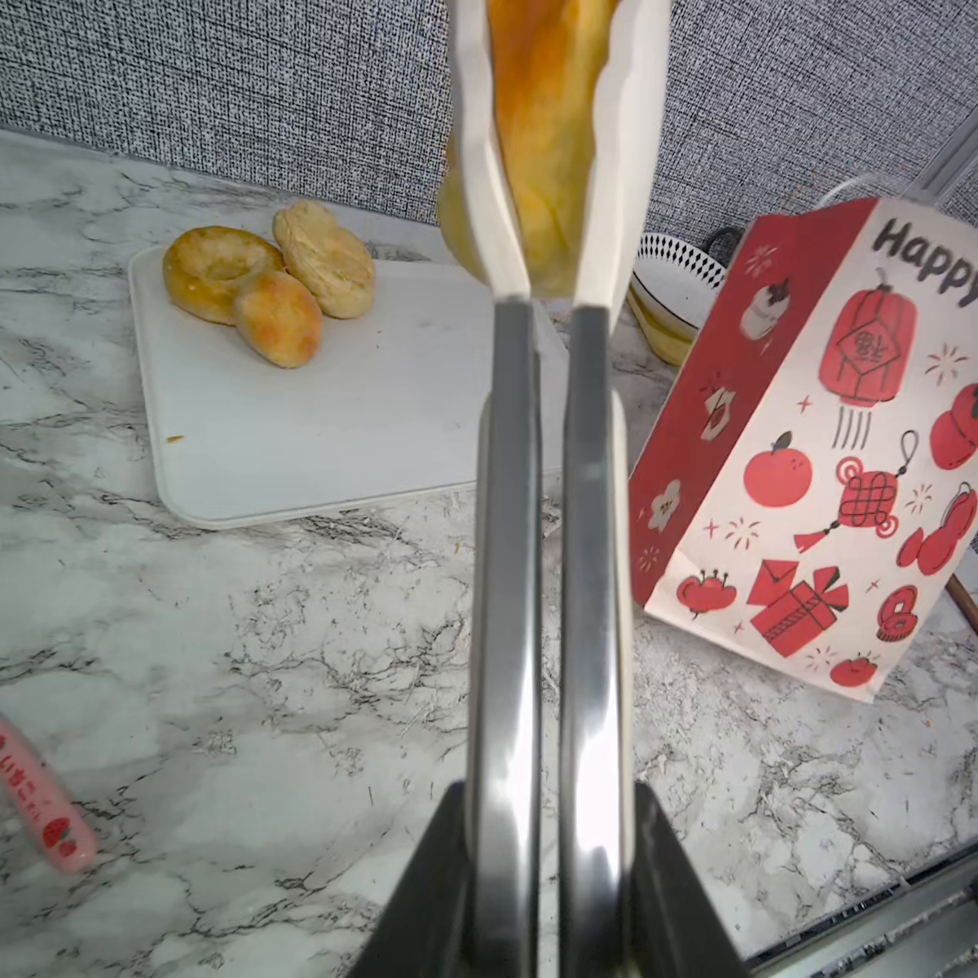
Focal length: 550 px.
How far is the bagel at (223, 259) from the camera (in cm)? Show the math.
Physical size: about 8.2 cm
Opposite edges: (182, 308), (248, 231)
Size in pixels = sqrt((248 - 182)^2 + (308 - 231)^2) = 101 px
Depth = focal length * physical size / size in pixels = 550 * 8.2 / 101 = 44.7 cm
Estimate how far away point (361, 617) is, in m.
0.362
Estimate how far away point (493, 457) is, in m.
0.079
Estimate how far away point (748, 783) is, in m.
0.404
